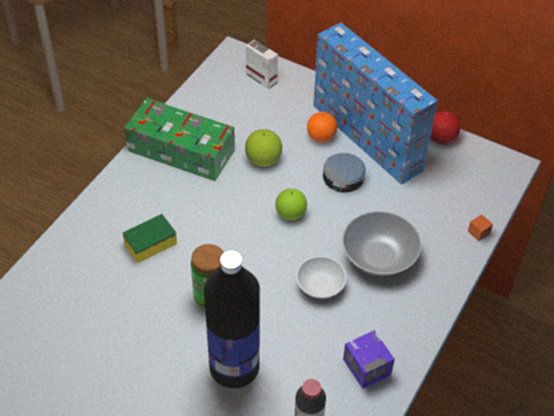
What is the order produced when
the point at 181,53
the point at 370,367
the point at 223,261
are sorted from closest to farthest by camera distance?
the point at 223,261 < the point at 370,367 < the point at 181,53

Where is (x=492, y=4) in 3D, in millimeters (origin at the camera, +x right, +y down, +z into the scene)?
(457, -432, 2039)

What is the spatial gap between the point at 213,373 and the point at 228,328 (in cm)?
17.3

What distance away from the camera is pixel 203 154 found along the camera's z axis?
6.196 ft

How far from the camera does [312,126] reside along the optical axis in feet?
6.48

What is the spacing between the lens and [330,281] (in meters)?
1.78

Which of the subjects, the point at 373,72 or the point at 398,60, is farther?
the point at 398,60

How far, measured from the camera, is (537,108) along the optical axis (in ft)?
7.11

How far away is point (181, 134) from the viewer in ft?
6.30

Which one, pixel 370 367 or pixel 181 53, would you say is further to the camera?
pixel 181 53

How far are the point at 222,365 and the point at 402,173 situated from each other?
576mm

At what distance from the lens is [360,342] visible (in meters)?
1.64

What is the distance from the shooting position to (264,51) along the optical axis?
81.21 inches

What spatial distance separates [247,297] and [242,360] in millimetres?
160

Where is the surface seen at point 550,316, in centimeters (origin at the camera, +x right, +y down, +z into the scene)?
(75.4, 30.0, 264.8)

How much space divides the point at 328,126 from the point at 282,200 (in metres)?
0.22

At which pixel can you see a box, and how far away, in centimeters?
(368,359), 161.9 centimeters

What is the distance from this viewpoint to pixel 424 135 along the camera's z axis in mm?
1866

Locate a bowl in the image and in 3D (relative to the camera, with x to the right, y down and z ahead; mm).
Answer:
(321, 276), at (83, 128, 1787)
